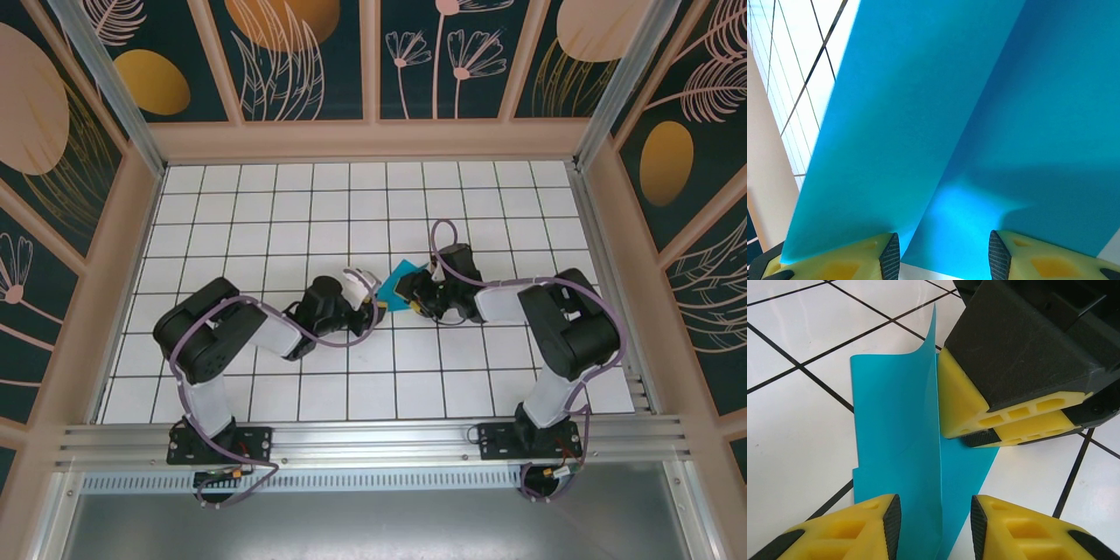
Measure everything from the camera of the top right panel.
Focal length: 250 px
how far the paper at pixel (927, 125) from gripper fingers 4.7 cm
